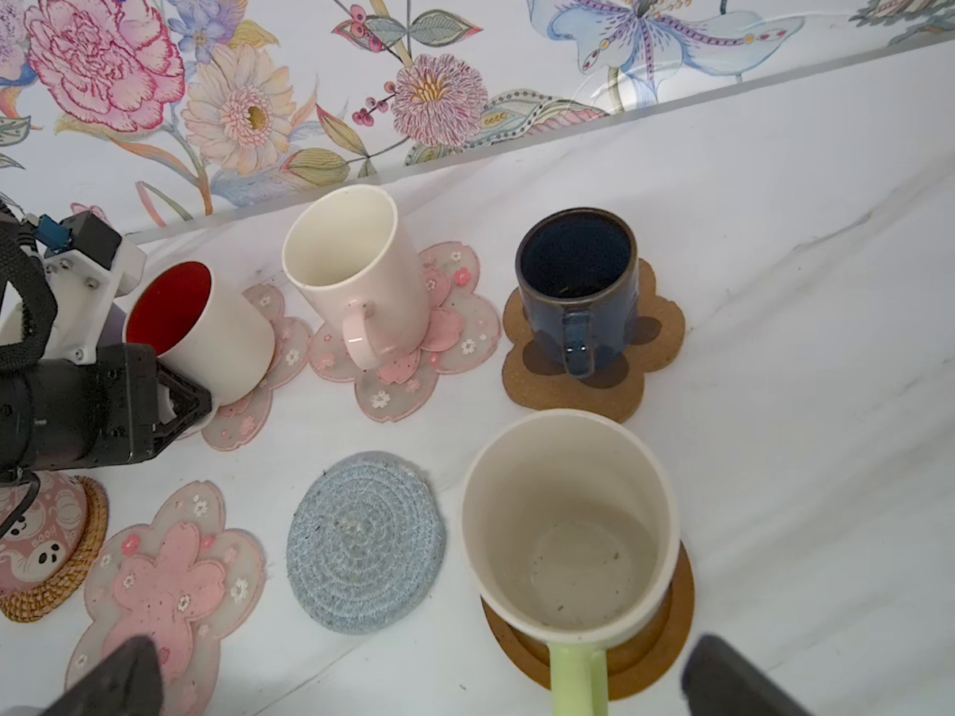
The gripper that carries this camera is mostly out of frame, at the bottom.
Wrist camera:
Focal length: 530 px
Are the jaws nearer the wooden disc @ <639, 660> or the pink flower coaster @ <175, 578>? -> wooden disc
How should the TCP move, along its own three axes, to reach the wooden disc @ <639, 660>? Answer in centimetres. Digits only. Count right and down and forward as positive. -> [+11.1, +15.0, +10.7]
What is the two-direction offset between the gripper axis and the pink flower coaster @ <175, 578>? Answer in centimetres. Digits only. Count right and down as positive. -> [-16.8, +21.1]
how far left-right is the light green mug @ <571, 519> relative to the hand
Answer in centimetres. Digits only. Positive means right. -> +8.7
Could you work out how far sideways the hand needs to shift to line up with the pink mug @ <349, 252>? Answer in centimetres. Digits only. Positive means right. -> -4.3
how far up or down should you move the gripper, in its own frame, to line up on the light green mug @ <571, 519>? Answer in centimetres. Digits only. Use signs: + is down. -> +11.3
